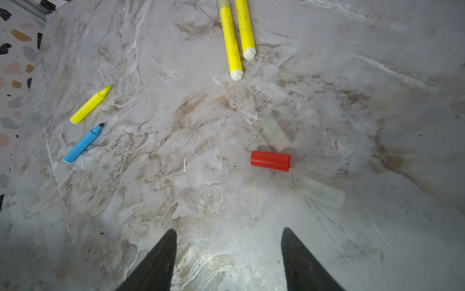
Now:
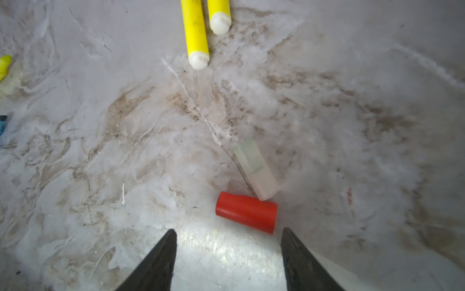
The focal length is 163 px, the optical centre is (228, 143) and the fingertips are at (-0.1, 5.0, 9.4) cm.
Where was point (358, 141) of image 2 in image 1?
[338, 111]
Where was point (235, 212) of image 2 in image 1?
[263, 160]
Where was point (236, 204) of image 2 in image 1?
[264, 155]
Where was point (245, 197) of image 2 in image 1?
[269, 152]
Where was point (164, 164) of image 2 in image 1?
[213, 141]
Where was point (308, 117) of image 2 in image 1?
[306, 101]
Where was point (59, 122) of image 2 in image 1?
[140, 124]
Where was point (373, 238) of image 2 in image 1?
[353, 169]
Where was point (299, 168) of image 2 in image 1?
[303, 132]
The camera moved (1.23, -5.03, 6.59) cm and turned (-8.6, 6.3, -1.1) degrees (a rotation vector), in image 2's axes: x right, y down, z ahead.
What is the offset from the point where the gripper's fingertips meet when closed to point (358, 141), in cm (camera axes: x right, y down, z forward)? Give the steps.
In image 1: (338, 111)
Lens distortion: small
Corrected for the turn = (338, 111) rotated by (8.6, -6.3, 1.1) degrees = (318, 90)
Shift in y = 90 - 141 = -51 px
Pixels from centre = 90 - 143 = -53 px
Depth = (focal length × move down - pixels from centre × move ahead) / shift = (163 × (-5.03) - (-53) × 6.59) / (-51) = (-819.89 - (-349.27)) / (-51) = -470.62 / (-51) = 9.2 cm
Right of the camera = (x - centre x) × depth / focal length = (358 - 228) × 9.2 / 163 = 7.3 cm
Down from the camera = (y - centre y) × depth / focal length = (141 - 143) × 9.2 / 163 = -0.1 cm
Offset = (right, down, depth) - fingertips = (7.3, -0.1, 9.2) - (-0.1, 5.0, 9.4) = (7.4, -5.1, -0.2) cm
Is that point where the fingertips would close? no
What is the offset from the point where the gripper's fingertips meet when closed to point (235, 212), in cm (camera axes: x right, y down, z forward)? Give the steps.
In image 1: (263, 160)
Lens distortion: small
Corrected for the turn = (263, 160) rotated by (8.6, -6.3, 1.1) degrees = (244, 136)
Shift in y = 136 - 212 = -76 px
Pixels from centre = 136 - 143 = -7 px
Depth = (focal length × move down - pixels from centre × move ahead) / shift = (163 × (-5.03) - (-7) × 6.59) / (-76) = (-819.89 - (-46.13)) / (-76) = -773.76 / (-76) = 10.2 cm
Right of the camera ≈ 0.4 cm
Down from the camera ≈ 4.0 cm
Offset = (right, down, depth) - fingertips = (0.4, 4.0, 10.2) - (-0.1, 5.0, 9.4) = (0.5, -1.0, 0.8) cm
Is that point where the fingertips would close? maybe
